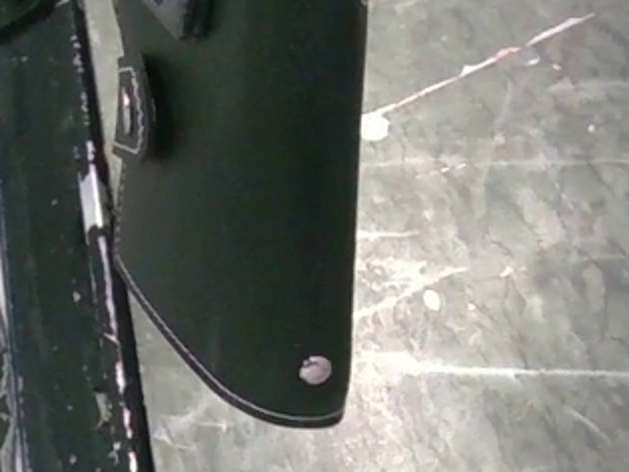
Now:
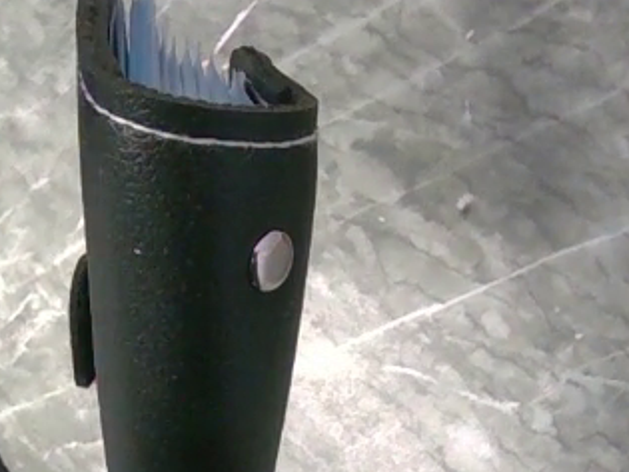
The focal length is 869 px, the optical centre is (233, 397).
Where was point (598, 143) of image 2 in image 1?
out of view
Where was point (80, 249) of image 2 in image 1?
hidden
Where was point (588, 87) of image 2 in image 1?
out of view
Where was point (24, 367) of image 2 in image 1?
hidden
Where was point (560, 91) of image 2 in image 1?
out of view
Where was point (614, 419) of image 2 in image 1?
out of view
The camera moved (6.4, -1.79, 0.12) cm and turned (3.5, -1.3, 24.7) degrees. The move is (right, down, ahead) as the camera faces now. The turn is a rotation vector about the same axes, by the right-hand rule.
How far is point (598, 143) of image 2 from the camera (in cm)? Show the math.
Match in image 1: out of view, so can't triangulate
Depth: about 25.6 cm
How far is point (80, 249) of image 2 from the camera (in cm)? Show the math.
Match in image 1: hidden, so can't triangulate
Depth: about 36.9 cm
